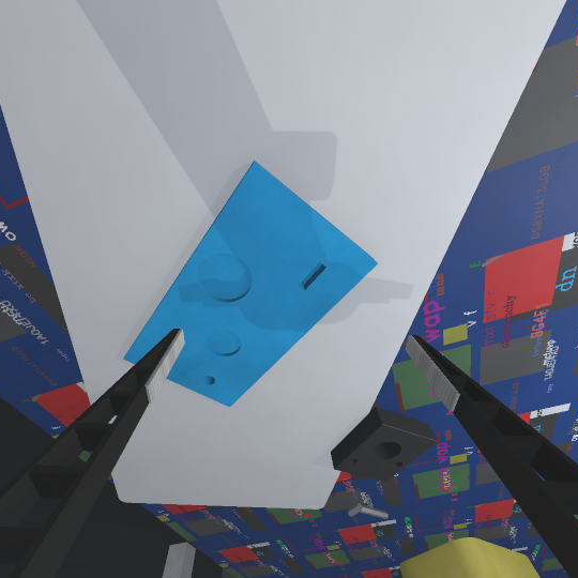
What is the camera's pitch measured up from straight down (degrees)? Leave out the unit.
30
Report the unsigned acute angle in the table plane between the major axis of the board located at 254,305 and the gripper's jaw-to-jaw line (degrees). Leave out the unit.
54
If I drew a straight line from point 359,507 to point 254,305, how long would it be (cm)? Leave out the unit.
37.4
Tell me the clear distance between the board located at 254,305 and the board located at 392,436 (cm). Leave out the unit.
12.9
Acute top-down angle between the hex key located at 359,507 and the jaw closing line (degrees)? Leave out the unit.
29
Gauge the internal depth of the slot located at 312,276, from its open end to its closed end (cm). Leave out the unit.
0.8
